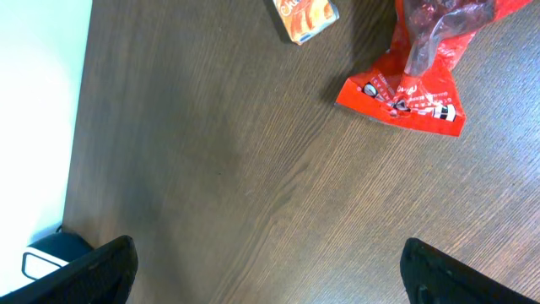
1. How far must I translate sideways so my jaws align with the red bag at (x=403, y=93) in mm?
122 millimetres right, approximately.
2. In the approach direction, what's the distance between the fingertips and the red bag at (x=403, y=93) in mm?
174 millimetres more.
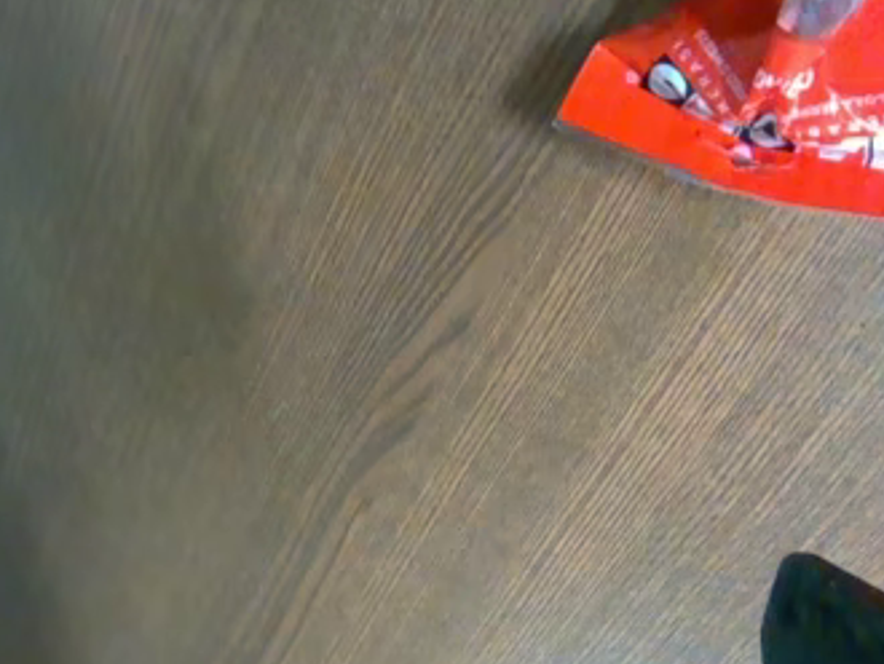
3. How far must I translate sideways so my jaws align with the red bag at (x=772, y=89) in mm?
122 millimetres right, approximately.
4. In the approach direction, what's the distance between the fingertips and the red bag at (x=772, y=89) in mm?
175 millimetres more.
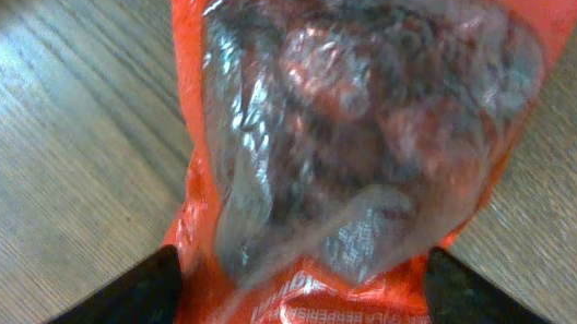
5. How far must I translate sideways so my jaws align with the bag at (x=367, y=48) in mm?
17 millimetres right, approximately.
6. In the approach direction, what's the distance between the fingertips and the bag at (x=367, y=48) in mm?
20 millimetres more.
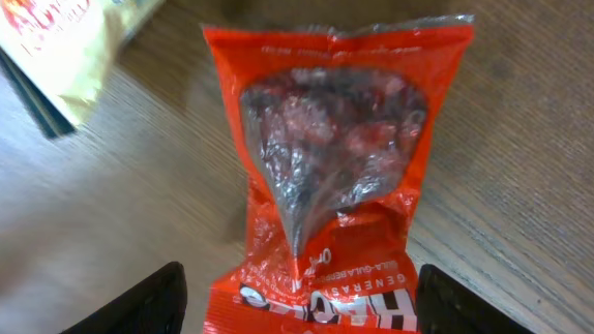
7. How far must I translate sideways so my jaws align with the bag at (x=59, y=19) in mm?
103 millimetres left, approximately.
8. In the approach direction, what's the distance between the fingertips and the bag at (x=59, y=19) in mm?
82 millimetres more.
